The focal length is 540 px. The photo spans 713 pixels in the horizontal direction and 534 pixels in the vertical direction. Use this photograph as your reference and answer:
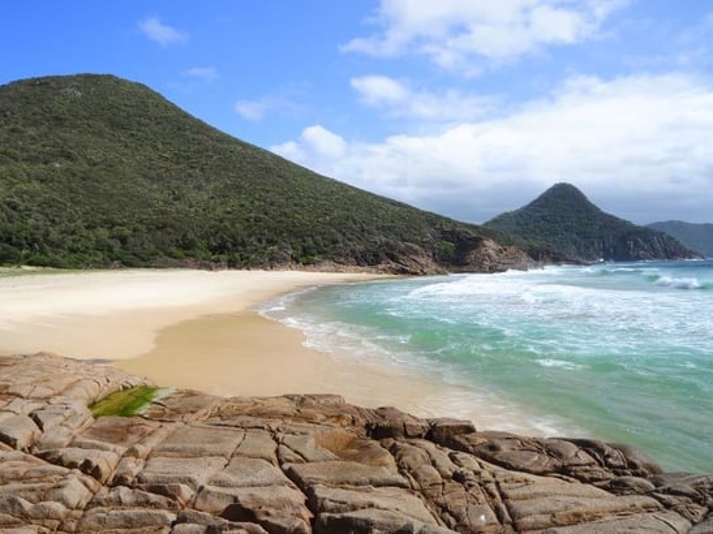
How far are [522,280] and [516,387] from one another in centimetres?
3792

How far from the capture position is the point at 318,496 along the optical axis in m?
4.30

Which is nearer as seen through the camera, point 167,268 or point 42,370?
point 42,370

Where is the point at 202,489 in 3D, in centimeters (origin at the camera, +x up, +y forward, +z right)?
(-183, 430, -127)

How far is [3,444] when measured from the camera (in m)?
4.91

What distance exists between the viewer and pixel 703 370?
11.6 meters

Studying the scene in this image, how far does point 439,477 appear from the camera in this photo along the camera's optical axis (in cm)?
485

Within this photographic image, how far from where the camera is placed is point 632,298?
1058 inches

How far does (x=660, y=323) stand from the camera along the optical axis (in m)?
18.3

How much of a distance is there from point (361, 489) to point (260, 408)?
223 cm

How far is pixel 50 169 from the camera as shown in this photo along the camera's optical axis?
46.5m

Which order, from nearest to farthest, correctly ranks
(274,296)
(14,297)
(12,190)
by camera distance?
(14,297) → (274,296) → (12,190)

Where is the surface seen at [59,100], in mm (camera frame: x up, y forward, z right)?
(19660, 59841, -35077)

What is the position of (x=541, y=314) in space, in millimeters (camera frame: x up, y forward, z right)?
(-1744, 20575, 6693)

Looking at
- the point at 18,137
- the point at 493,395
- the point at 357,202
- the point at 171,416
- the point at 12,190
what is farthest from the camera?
the point at 357,202

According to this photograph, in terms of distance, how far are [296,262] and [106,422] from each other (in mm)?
45761

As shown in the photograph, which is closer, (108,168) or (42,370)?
(42,370)

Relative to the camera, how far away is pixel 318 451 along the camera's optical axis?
516cm

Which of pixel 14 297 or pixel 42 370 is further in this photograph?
pixel 14 297

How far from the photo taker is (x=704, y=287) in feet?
118

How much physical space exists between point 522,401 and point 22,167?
162ft

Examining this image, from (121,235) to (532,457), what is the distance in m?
43.5

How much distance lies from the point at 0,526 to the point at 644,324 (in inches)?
727
